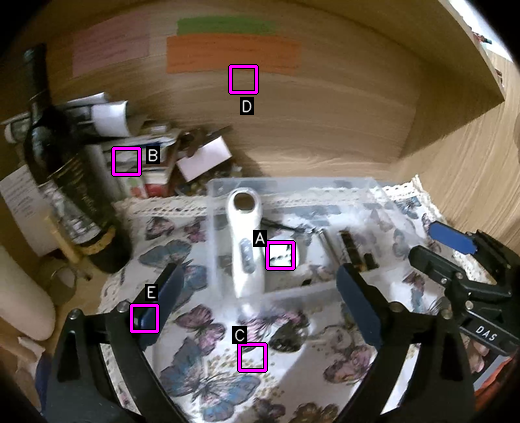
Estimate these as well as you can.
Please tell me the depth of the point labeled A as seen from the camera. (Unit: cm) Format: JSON {"result_cm": 22.0}
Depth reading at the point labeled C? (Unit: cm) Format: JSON {"result_cm": 16.1}
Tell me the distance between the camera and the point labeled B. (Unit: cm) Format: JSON {"result_cm": 18.6}
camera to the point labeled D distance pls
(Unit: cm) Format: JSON {"result_cm": 25.8}
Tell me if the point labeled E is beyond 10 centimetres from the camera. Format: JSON {"result": false}
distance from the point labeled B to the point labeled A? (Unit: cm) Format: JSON {"result_cm": 20.7}
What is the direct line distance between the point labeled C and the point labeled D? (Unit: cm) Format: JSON {"result_cm": 36.3}
